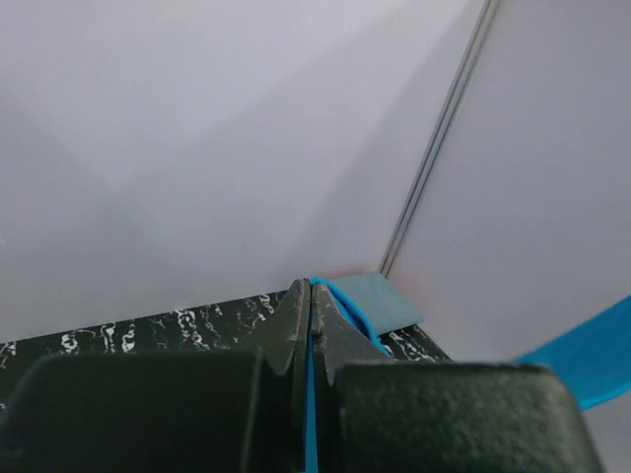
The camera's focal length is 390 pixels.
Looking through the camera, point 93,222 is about 697 mm away.
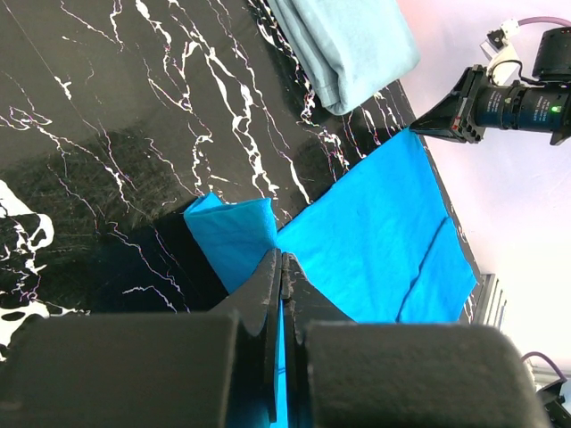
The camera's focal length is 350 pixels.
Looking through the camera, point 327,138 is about 422 mm away.
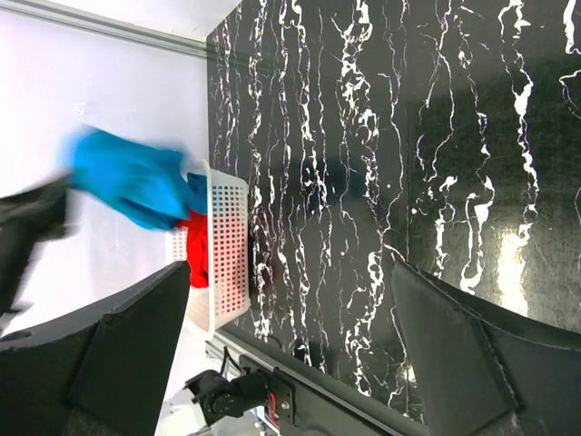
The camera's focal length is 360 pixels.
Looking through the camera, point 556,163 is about 303 mm away.
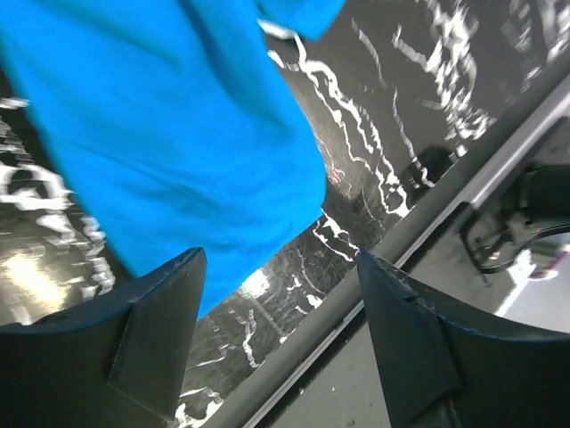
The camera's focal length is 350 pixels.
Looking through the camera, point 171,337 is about 109 mm away.
